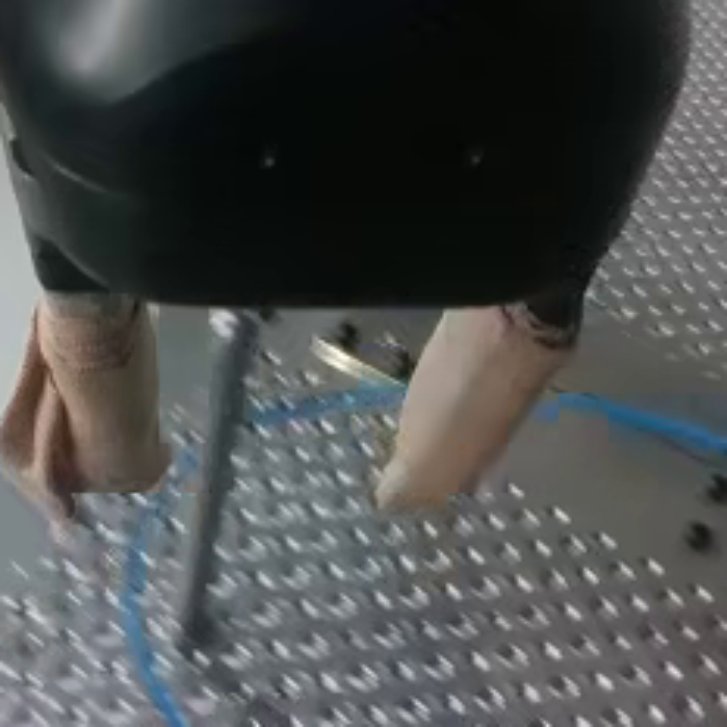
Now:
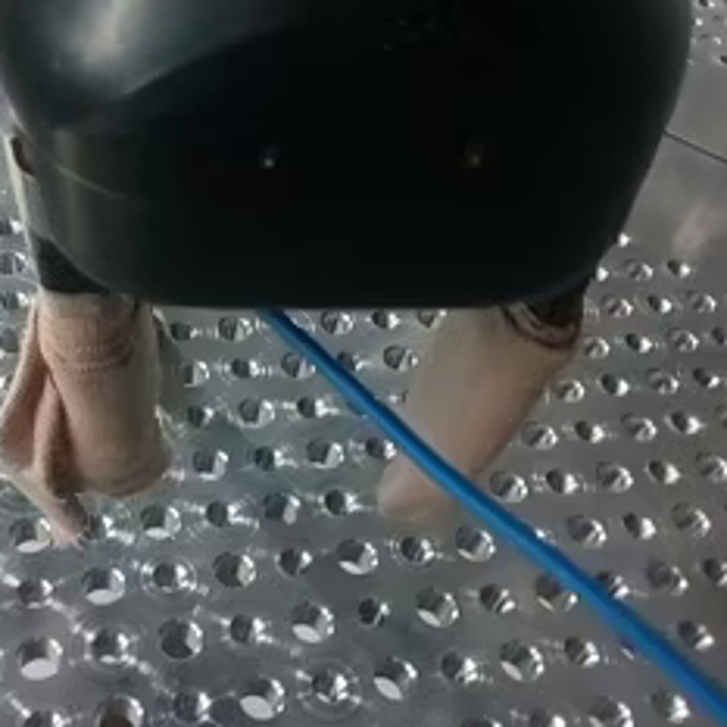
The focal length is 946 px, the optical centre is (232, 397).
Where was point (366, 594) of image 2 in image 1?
out of view
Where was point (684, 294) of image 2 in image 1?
[609, 566]
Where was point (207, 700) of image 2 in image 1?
out of view
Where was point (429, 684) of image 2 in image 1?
out of view
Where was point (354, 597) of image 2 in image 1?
out of view
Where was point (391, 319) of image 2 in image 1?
[385, 603]
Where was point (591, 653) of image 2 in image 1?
out of view
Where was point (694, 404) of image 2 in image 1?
[611, 668]
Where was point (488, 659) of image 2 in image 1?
out of view
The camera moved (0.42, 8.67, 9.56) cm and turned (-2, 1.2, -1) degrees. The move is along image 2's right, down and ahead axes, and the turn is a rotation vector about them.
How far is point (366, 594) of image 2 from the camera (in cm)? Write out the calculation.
In image 1: out of view, so can't triangulate
Depth ≈ 20.7 cm
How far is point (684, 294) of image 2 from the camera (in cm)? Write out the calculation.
In image 1: (609, 566)
Lens distortion: small
With the camera's turn undone = (609, 566) rotated by (2, -1.2, 1) degrees = (581, 537)
Shift in y = 537 - 294 = 243 px
Pixels from centre = 537 - 397 = 140 px
Depth = (focal length · move down - pixels from centre · move ahead) / shift = (946 · 8.67 - 140 · 9.56) / 243 = (8201.82 - 1338.4) / 243 = 6863.42 / 243 = 28.2 cm
